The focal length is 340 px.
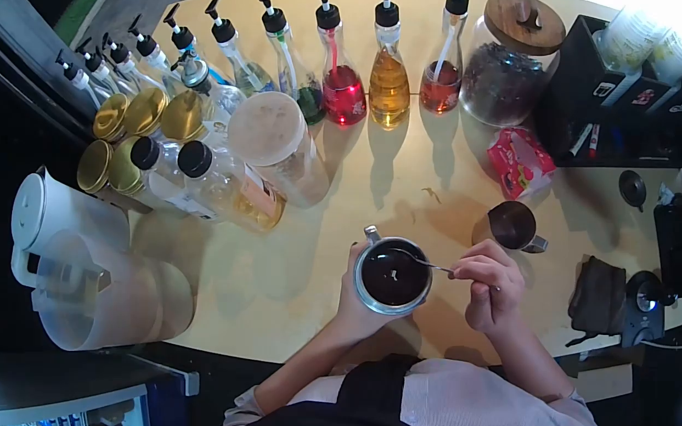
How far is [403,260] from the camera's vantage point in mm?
372

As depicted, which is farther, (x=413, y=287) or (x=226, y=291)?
(x=226, y=291)

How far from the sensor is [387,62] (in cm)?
44.4

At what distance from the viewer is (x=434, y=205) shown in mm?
533

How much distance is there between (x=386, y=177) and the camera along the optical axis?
1.821 ft

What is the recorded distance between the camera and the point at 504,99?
47.7cm

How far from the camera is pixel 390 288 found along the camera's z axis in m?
0.358

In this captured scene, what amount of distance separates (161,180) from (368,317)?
0.334 metres

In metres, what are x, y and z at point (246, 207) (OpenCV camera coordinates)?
(-0.163, -0.008, 0.568)

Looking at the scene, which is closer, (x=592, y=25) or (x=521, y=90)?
(x=592, y=25)

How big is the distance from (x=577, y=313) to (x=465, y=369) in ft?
0.949

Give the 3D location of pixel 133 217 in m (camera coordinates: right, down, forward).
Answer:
(-0.432, 0.015, 0.603)

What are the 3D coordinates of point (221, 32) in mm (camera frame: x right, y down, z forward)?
(-166, -234, 383)

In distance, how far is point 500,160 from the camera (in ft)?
1.716

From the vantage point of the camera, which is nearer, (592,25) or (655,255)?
(592,25)

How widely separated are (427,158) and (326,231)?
0.208m

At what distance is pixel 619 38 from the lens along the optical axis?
277mm

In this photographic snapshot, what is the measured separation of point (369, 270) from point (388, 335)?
0.569ft

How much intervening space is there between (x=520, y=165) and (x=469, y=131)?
0.128m

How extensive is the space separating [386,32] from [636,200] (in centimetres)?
57.0

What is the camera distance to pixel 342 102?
0.526 metres
